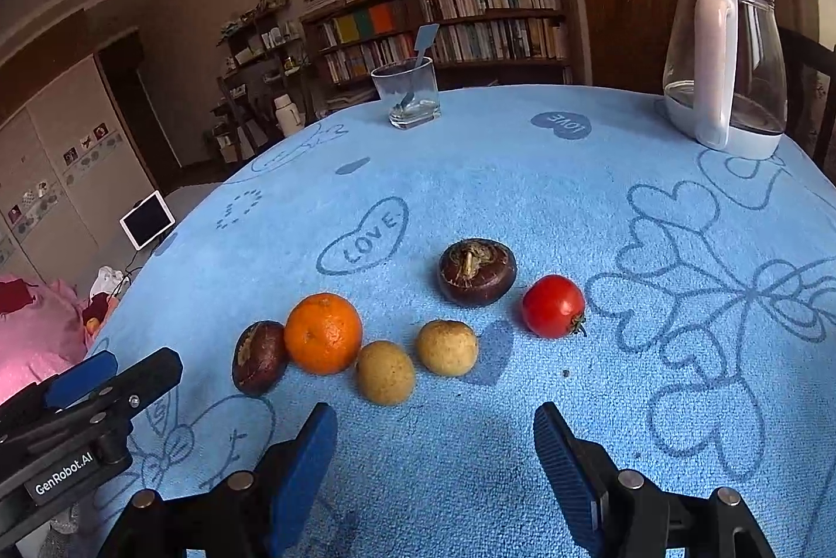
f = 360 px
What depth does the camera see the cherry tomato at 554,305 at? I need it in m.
0.149 m
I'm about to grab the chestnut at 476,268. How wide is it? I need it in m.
0.039 m
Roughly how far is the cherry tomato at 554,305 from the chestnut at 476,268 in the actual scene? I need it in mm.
44 mm
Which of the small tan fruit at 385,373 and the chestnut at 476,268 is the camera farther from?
the chestnut
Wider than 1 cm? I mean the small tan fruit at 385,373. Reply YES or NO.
YES
